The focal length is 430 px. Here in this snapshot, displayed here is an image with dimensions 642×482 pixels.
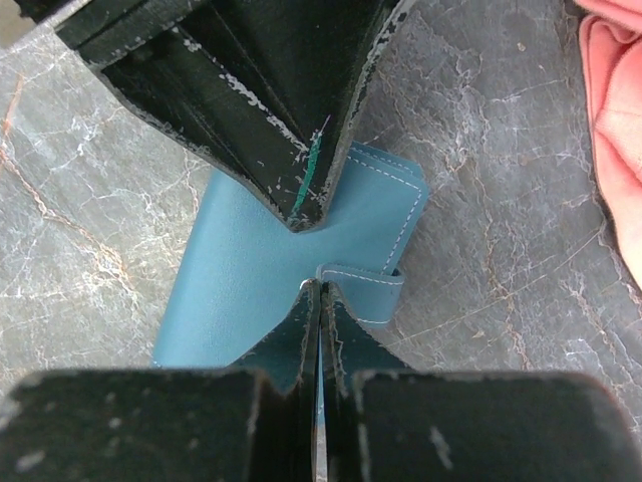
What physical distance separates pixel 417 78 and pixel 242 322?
4.49 inches

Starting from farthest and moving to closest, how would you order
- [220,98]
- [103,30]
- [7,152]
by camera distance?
[7,152], [220,98], [103,30]

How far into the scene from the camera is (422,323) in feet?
0.622

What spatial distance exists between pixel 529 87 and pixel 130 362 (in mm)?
196

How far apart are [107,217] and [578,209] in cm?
19.4

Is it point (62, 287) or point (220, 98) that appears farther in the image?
point (62, 287)

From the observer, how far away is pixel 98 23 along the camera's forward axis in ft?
0.267

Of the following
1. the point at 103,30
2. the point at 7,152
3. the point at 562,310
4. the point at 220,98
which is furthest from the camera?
the point at 562,310

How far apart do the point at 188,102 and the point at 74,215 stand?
0.282ft

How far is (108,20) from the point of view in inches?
3.19

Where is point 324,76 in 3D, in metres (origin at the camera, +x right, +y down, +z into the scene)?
(0.001, -0.038, 0.101)

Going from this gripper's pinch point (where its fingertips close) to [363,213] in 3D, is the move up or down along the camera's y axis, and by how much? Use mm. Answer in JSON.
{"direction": "up", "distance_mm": 27}

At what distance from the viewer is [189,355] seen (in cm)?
16.1

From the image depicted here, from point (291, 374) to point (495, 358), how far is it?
0.504ft

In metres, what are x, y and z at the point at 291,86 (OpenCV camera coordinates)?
(-0.007, -0.037, 0.104)

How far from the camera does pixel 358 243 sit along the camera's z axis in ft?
0.517

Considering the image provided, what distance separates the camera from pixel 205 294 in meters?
0.158

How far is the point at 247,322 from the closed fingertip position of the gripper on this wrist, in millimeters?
32

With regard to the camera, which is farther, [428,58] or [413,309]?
[413,309]

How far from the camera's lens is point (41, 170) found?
160 mm

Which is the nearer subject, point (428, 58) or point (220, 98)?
point (220, 98)

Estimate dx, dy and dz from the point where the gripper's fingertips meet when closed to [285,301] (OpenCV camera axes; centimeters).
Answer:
(-1.3, 0.5, 1.0)

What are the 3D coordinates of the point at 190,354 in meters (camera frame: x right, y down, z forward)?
(-0.049, 0.042, 0.161)

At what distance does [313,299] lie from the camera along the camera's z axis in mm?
122

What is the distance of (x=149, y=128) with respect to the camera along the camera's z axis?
160 millimetres

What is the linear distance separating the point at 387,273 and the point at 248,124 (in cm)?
7.8

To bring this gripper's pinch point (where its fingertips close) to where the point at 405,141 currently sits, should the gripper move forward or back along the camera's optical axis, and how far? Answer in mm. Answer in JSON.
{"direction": "forward", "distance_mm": 22}
